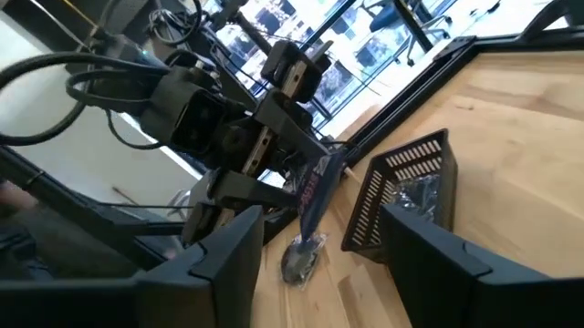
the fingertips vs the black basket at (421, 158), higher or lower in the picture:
lower
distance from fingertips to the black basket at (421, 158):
12.1 in
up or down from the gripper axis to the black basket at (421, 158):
down
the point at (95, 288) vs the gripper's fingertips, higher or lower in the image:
lower
